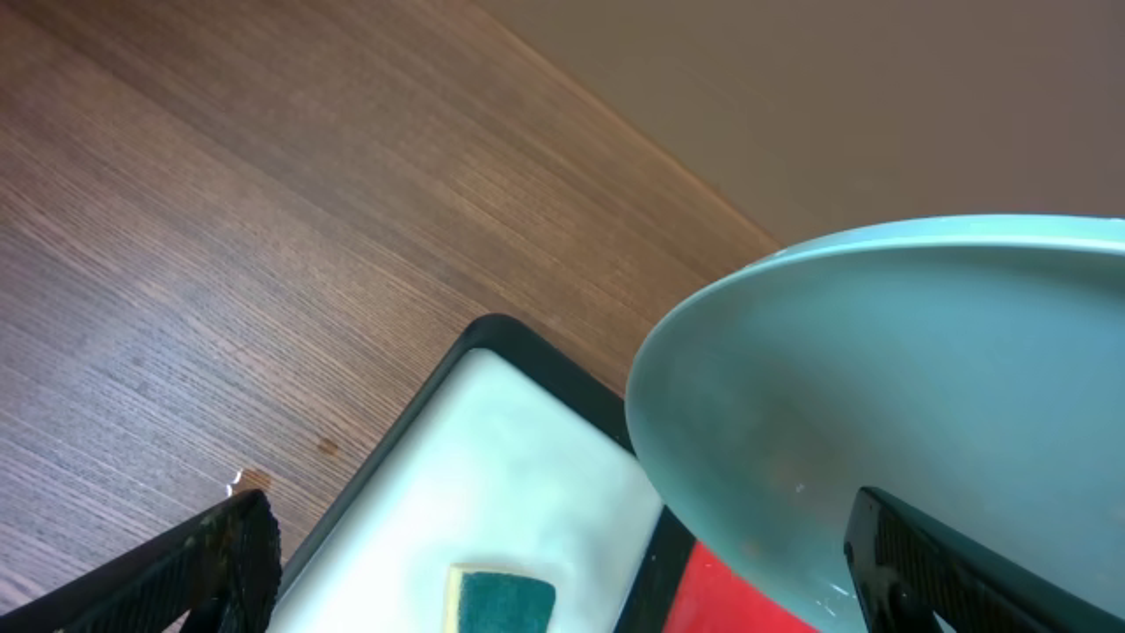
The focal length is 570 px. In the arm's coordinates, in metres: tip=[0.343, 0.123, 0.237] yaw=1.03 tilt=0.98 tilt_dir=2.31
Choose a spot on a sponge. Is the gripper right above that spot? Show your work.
Sponge: pixel (501, 600)
Where the gripper would land: (373, 572)
Gap right in the picture ~ 0.063 m
Gap up in the picture ~ -0.012 m
Picture right, in the arm's axes = (cos(yaw), sin(yaw)) = (cos(1.03), sin(1.03)) = (0.515, 0.857)
Picture up, in the arm's axes = (-sin(yaw), cos(yaw)) = (-0.857, 0.515)
Move = gap right * picture right + gap up * picture up = 0.063 * (0.515, 0.857) + (-0.012) * (-0.857, 0.515) = (0.043, 0.048) m
Goal = tip + move = (0.343, 0.123) + (0.043, 0.048) = (0.386, 0.171) m
Distance to move = sqrt(0.043**2 + 0.048**2) = 0.064 m
Lined up (within 0.02 m)? 0.064 >= 0.02, so no
